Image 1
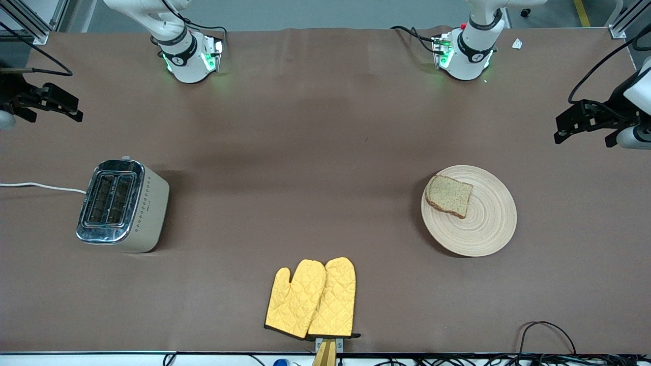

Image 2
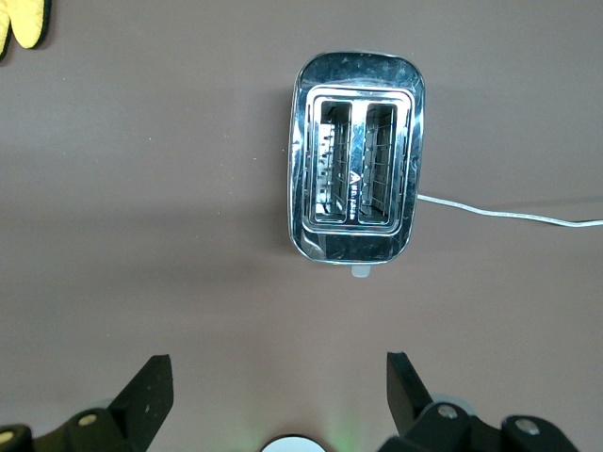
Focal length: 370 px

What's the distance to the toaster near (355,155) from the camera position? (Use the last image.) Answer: 42.3 cm.
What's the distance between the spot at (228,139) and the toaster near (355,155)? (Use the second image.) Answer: 25.7 cm.
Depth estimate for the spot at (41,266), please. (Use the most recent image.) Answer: 63.3 cm.
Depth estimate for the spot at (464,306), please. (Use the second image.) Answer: 65.4 cm.
